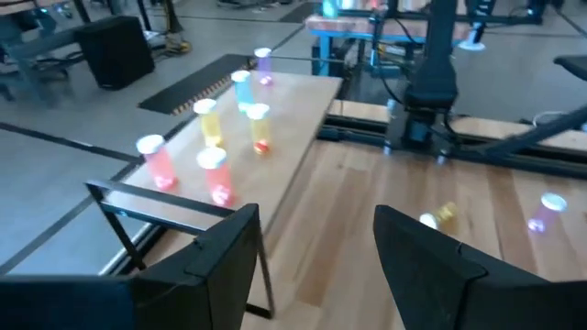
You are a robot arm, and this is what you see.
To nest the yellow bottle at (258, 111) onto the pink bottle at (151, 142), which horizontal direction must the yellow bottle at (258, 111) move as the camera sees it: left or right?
Left
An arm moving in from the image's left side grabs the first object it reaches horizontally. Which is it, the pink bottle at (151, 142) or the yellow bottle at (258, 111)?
The pink bottle
